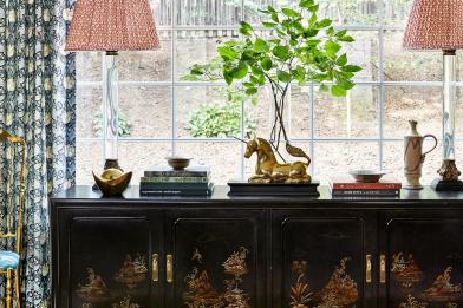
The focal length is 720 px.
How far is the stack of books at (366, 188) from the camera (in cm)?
349.4
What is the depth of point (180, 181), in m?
3.537
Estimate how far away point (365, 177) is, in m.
3.547
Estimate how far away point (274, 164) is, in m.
3.557
